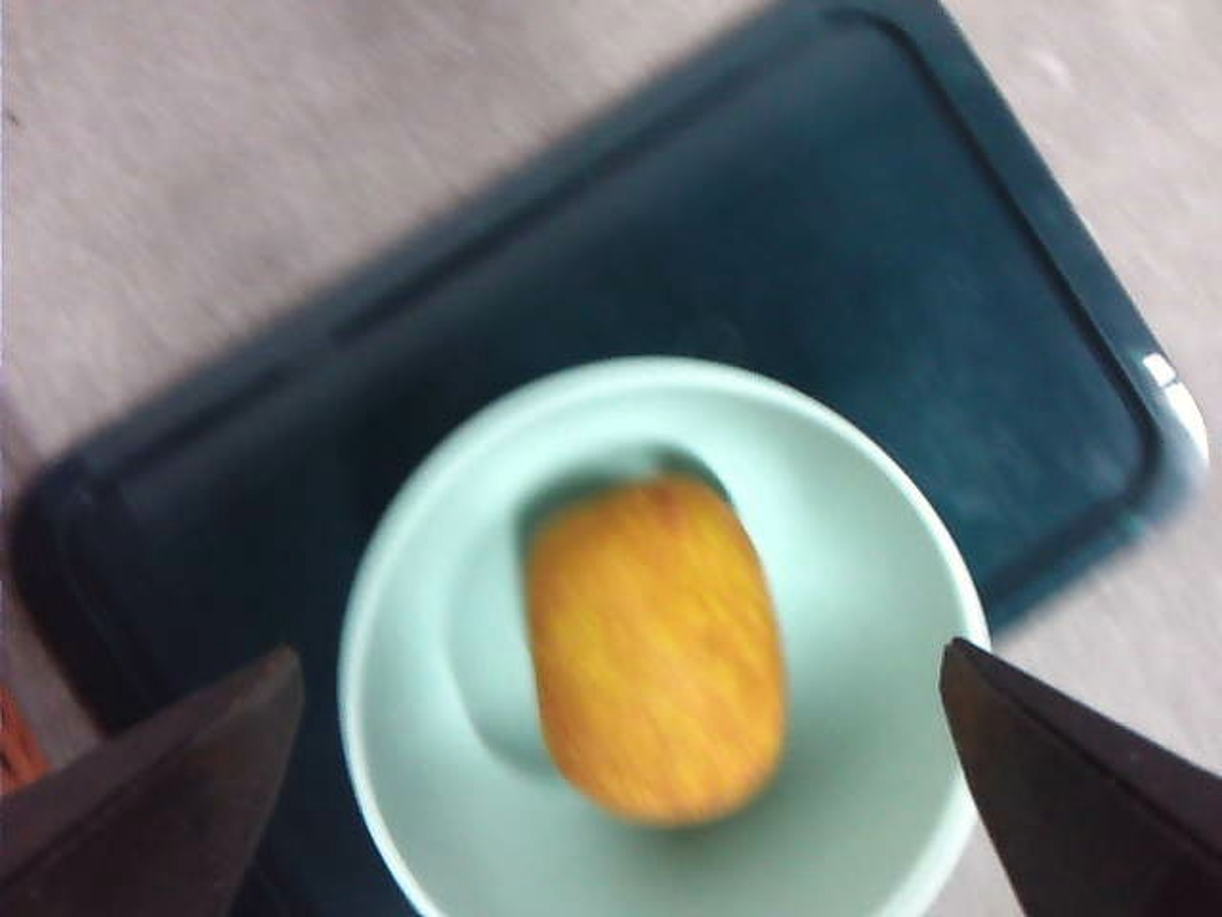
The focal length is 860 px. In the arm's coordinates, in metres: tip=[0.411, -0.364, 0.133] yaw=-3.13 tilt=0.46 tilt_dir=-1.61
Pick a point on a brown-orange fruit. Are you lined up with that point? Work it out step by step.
Brown-orange fruit: at (655, 650)
Spot straight below the gripper: (623, 630)
Gap right in the picture ≈ 0.007 m
Gap up in the picture ≈ -0.004 m
Picture right, in the arm's axes = (cos(yaw), sin(yaw)) = (cos(-3.13), sin(-3.13)) = (-1.000, -0.012)
Picture up, in the arm's axes = (-sin(yaw), cos(yaw)) = (0.012, -1.000)
Move = gap right × picture right + gap up × picture up = 0.007 × (-1.000, -0.012) + (-0.004) × (0.012, -1.000) = (-0.007, 0.004) m
New position = tip + move = (0.411, -0.364) + (-0.007, 0.004) = (0.404, -0.360) m
Distance to move = √((-0.007)² + 0.004²) = 0.008 m
Lined up (within 0.02 m)? 0.008 < 0.02, so yes
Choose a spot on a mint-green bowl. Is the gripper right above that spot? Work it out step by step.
Mint-green bowl: at (867, 528)
Spot straight below the gripper: (623, 630)
Gap right in the picture ≈ 0.052 m
Gap up in the picture ≈ 0.021 m
Picture right, in the arm's axes = (cos(yaw), sin(yaw)) = (cos(-3.13), sin(-3.13)) = (-1.000, -0.012)
Picture up, in the arm's axes = (-sin(yaw), cos(yaw)) = (0.012, -1.000)
Move = gap right × picture right + gap up × picture up = 0.052 × (-1.000, -0.012) + 0.021 × (0.012, -1.000) = (-0.052, -0.022) m
New position = tip + move = (0.411, -0.364) + (-0.052, -0.022) = (0.359, -0.386) m
Distance to move = √((-0.052)² + (-0.022)²) = 0.056 m
Lined up (within 0.02 m)? 0.056 ≥ 0.02, so no
